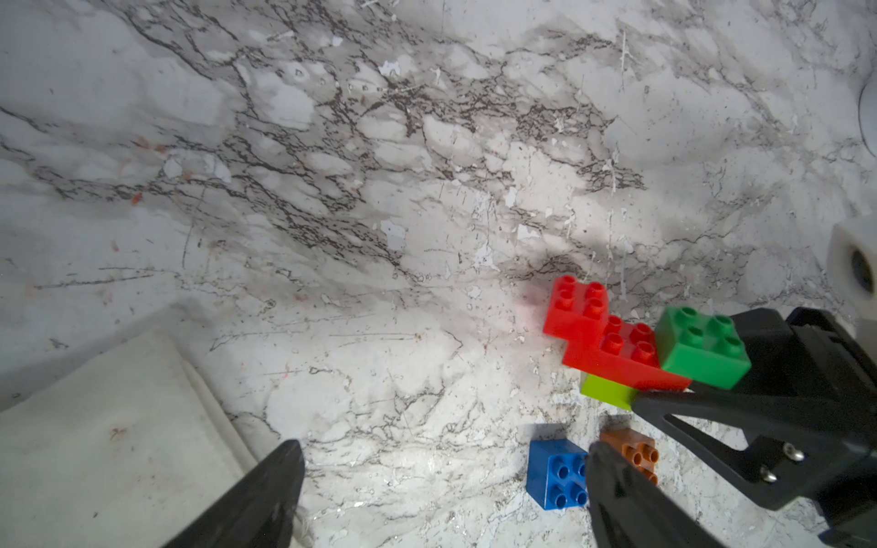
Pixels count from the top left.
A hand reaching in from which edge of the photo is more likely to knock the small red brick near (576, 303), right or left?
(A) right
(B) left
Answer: (A)
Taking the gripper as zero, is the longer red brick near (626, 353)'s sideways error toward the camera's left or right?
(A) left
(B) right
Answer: (B)
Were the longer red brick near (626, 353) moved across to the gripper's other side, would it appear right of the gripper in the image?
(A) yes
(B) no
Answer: (B)
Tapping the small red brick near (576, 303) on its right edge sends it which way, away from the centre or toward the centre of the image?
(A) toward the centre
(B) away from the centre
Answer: (A)
